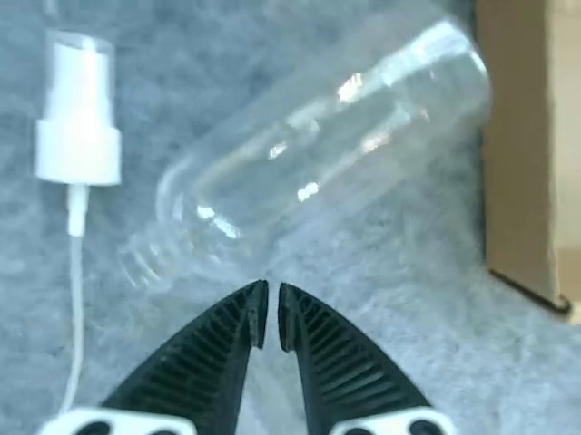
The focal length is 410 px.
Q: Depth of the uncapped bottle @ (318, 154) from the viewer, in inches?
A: about 5.6 in
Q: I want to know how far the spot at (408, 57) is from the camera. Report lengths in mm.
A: about 142 mm
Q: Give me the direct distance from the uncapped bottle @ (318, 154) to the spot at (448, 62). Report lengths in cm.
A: about 5.6 cm
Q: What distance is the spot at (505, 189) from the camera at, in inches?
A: about 5.3 in
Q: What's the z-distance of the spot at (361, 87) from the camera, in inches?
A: about 5.6 in
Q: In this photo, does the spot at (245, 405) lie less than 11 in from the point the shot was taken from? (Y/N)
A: Y
